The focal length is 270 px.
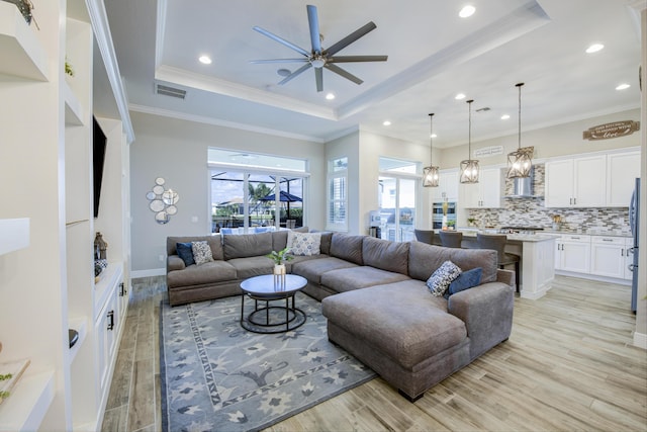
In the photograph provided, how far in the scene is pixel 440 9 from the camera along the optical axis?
9.52ft

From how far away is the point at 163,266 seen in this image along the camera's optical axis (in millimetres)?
5402

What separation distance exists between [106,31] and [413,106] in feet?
15.1

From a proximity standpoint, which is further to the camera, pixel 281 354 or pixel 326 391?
pixel 281 354

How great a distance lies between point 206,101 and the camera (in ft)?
16.0

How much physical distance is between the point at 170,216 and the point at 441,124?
20.4 feet

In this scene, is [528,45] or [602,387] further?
[528,45]

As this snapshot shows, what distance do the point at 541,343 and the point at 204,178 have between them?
6065 mm

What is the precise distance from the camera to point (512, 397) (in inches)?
77.7

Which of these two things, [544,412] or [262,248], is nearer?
[544,412]

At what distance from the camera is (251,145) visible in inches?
250

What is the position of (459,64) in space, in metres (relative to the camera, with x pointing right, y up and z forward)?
(1.84, 2.05, 3.63)

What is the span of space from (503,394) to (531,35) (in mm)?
3651

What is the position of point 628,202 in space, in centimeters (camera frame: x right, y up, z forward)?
(560, 24, 494)

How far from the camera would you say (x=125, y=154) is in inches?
157

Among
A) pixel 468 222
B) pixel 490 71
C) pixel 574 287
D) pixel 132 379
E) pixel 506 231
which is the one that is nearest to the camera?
pixel 132 379

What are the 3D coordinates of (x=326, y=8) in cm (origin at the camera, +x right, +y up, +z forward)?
(3, 226, 293)

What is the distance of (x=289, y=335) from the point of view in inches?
114

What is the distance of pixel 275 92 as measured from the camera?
16.3ft

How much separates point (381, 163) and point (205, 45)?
4855mm

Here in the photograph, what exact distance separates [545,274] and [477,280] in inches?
113

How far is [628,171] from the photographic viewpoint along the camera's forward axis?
4.94 metres

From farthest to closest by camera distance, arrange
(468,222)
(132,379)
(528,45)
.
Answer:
(468,222) > (528,45) > (132,379)
